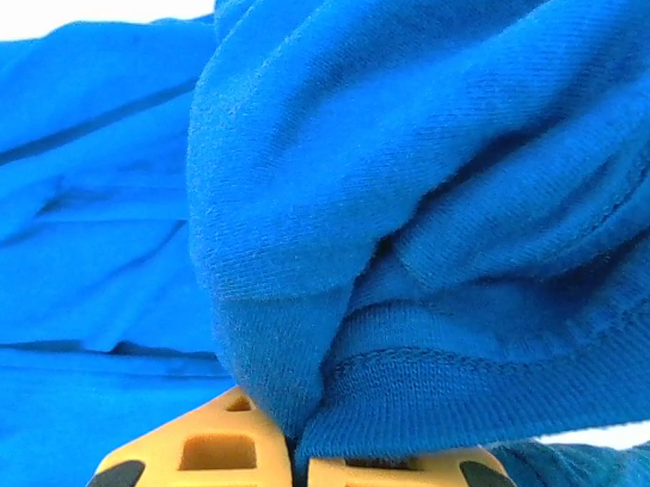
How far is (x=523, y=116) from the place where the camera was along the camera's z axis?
63 mm

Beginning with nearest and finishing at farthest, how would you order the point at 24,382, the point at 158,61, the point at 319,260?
1. the point at 319,260
2. the point at 158,61
3. the point at 24,382

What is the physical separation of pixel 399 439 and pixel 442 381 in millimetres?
10

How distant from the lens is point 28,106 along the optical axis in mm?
219

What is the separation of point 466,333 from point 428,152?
0.093 feet

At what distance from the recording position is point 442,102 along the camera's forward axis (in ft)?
0.203

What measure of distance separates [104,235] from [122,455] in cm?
18.6

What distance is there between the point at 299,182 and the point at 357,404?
0.033 m

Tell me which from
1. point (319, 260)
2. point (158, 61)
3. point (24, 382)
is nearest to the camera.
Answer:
point (319, 260)

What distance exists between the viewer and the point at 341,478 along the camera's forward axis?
0.199 ft

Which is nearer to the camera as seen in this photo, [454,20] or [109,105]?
[454,20]

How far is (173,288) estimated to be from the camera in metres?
0.229

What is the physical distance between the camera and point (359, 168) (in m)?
0.061

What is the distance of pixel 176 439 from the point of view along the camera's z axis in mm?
68

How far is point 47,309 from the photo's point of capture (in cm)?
23.4

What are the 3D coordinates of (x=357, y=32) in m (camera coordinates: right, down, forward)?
(0.005, -0.029, 0.065)

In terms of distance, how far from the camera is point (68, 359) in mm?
234

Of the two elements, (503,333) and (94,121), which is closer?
(503,333)

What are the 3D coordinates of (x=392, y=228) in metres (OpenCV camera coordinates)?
(0.009, -0.002, 0.067)

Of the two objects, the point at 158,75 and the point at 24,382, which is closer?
the point at 158,75

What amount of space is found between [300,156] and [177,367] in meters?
0.200

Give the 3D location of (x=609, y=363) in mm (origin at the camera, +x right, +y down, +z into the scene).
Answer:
(38, 16, 64)
